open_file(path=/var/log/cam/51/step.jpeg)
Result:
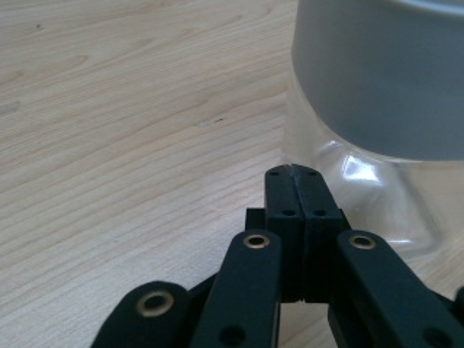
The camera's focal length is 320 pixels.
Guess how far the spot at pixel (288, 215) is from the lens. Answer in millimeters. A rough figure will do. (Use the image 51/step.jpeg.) about 85 mm
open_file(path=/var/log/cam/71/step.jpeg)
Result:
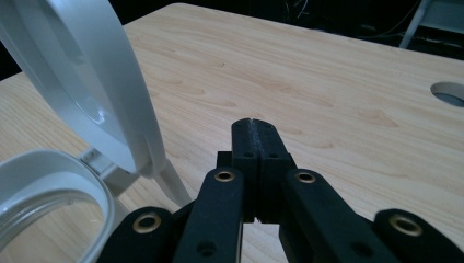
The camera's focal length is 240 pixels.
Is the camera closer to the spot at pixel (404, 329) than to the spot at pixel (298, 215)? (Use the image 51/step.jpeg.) yes
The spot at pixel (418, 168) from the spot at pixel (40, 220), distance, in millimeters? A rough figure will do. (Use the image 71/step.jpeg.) about 340 mm
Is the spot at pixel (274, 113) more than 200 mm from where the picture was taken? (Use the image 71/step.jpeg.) yes
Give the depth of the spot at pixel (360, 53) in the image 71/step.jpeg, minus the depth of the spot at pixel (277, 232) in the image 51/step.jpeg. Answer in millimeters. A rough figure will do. 278 mm
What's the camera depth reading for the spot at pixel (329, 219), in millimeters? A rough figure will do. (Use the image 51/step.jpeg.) about 79 mm
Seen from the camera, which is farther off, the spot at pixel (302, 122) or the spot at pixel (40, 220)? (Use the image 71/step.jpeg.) the spot at pixel (302, 122)
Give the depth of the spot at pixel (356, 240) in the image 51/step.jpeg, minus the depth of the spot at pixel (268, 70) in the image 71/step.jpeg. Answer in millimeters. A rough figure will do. -269 mm
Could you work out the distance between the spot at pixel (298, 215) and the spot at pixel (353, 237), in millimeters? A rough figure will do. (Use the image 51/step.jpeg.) about 15 mm
